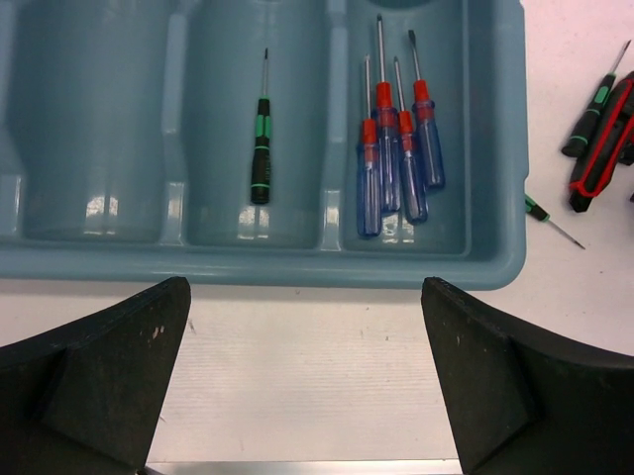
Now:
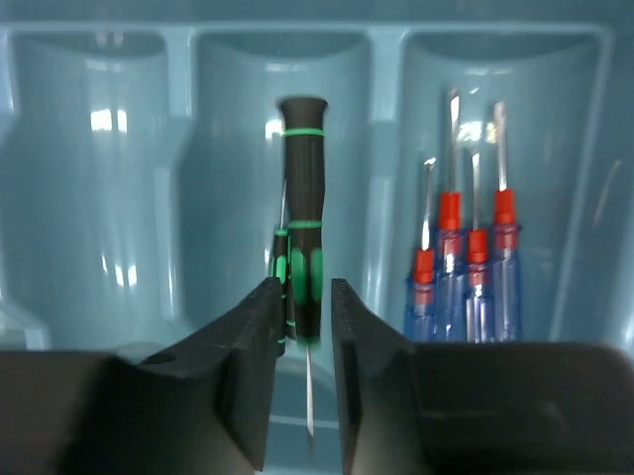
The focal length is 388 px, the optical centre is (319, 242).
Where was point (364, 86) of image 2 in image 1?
out of view
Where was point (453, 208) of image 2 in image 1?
[386, 93]
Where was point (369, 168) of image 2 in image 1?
[331, 28]
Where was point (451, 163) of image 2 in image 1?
[382, 64]
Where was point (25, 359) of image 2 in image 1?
on the gripper
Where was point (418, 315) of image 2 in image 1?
[368, 169]
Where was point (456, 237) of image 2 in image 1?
[389, 112]
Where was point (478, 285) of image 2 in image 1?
[410, 150]
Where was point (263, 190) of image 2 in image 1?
[241, 80]
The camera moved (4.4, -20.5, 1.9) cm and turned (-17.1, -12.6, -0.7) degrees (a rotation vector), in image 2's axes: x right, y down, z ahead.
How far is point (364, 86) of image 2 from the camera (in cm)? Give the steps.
Match in image 1: out of view, so can't triangulate
Depth ≈ 22.4 cm
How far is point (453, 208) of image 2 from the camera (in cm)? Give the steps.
Match in image 1: (386, 93)
Lens distortion: small
Without the rotation = (386, 93) rotated by (17.1, 12.6, 0.7) degrees = (506, -80)
Disparity in y = -80 − 208 = -288 px
Pixels from centre = -80 − 242 = -322 px
Depth = (focal length × move down − pixels from centre × move ahead) ÷ disparity = (388 × (-20.5) − (-322) × 1.9) ÷ (-288) = (-7954 − (-611.8)) ÷ (-288) = -7342.2 ÷ (-288) = 25.5 cm
